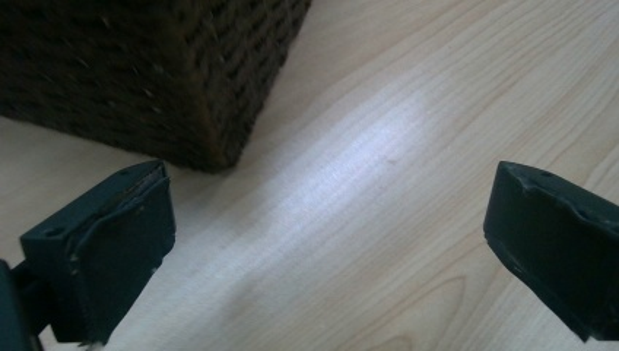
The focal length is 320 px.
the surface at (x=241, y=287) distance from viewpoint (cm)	14.5
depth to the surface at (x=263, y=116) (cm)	18.7
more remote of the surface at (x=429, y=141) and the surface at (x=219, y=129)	surface at (x=429, y=141)
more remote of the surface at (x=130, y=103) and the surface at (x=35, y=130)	surface at (x=35, y=130)
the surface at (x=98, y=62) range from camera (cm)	11.0
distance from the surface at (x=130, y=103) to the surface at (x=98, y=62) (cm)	2.1
